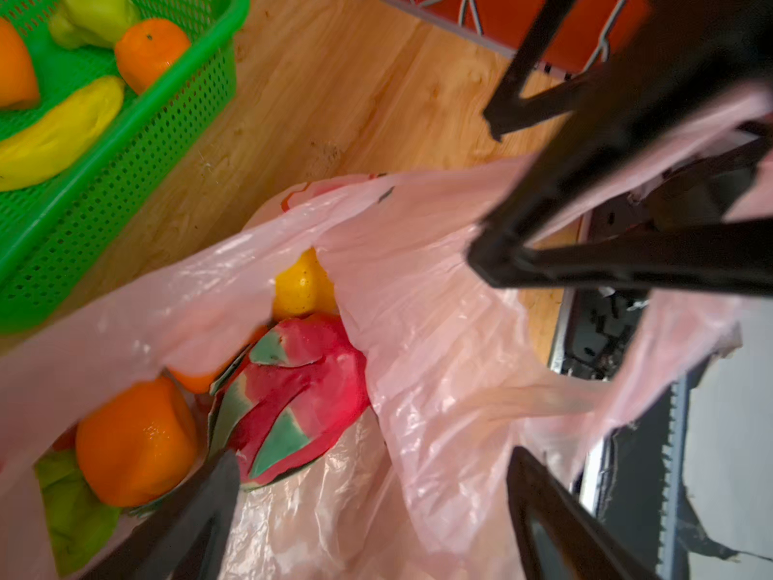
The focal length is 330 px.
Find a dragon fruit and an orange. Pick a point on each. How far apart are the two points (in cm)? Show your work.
Dragon fruit: at (293, 393), depth ≈ 19.5 cm
Orange: at (135, 438), depth ≈ 19.9 cm
Offset across the image ≈ 10.2 cm
Depth offset = 19.9 - 19.5 = 0.4 cm
Straight-line distance = √(offset across the image² + depth offset²) = √(10.2² + 0.4²) = 10.2 cm
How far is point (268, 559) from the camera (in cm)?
23.6
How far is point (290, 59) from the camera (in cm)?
39.9
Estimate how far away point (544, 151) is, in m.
0.072
